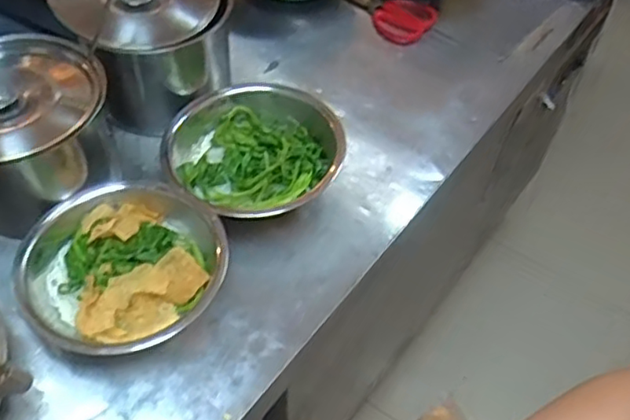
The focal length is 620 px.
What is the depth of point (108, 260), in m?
0.61
